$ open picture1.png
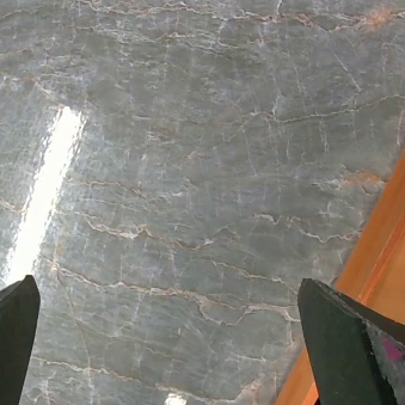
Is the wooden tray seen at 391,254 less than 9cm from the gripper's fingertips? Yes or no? no
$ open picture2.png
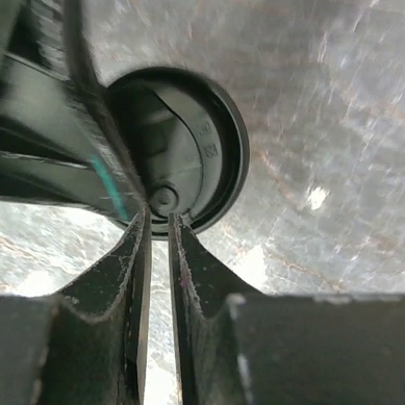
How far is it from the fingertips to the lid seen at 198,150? 5.0cm
